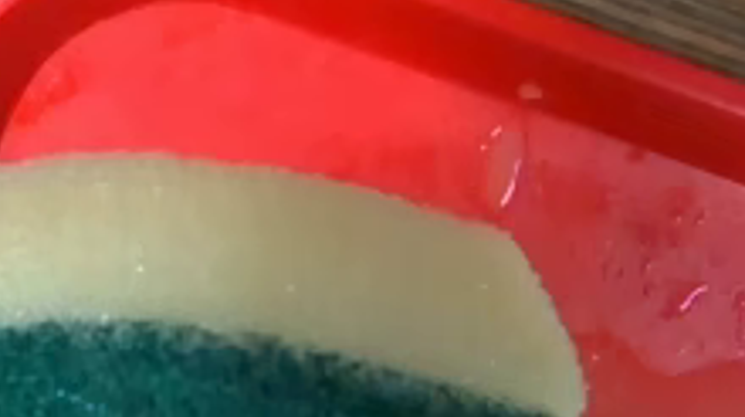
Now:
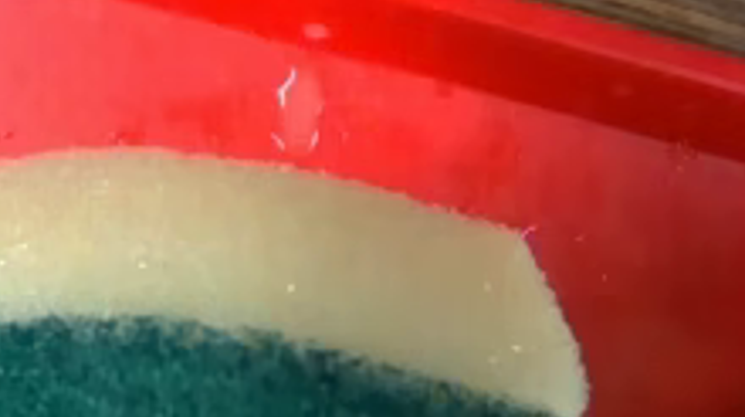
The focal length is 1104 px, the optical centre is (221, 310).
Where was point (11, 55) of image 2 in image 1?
[239, 91]
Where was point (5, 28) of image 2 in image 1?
[236, 65]
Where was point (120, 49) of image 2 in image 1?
[342, 92]
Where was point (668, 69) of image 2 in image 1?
out of view
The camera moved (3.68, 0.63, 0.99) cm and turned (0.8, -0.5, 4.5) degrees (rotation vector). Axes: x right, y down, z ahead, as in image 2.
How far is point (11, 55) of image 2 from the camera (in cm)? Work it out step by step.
In image 1: (239, 91)
Lens distortion: small
With the camera's turn undone = (239, 91) rotated by (-0.8, 0.5, -4.5) degrees = (232, 106)
Disparity in x = 232 - 11 = 221 px
Pixels from centre = 232 - 221 = 11 px
Depth = (focal length * move right - pixels from centre * move ahead) / disparity = (1104 * 3.68 - 11 * 0.99) / 221 = (4062.72 - 10.89) / 221 = 4051.83 / 221 = 18.3 cm
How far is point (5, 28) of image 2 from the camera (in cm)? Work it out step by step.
In image 1: (236, 65)
Lens distortion: small
With the camera's turn undone = (236, 65) rotated by (-0.8, 0.5, -4.5) degrees = (227, 80)
Disparity in x = 227 - 5 = 222 px
Pixels from centre = 227 - 221 = 6 px
Depth = (focal length * move right - pixels from centre * move ahead) / disparity = (1104 * 3.68 - 6 * 0.99) / 222 = (4062.72 - 5.94) / 222 = 4056.78 / 222 = 18.3 cm
